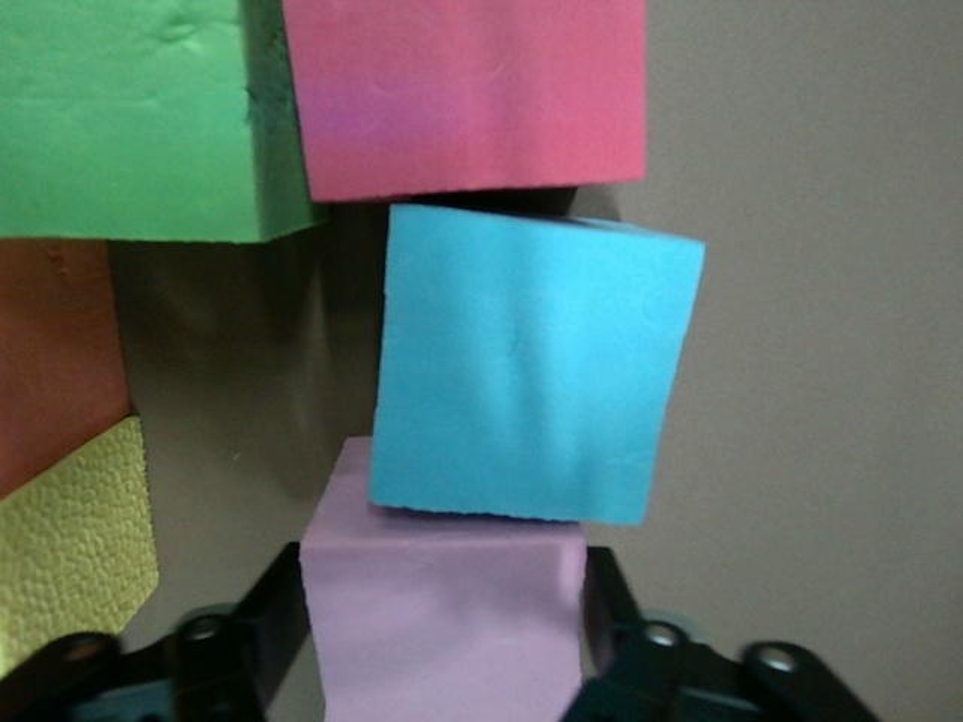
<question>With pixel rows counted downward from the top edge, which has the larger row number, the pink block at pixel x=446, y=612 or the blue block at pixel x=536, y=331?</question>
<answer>The pink block</answer>
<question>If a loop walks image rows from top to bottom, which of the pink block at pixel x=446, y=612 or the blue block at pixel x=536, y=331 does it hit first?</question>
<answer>The blue block</answer>
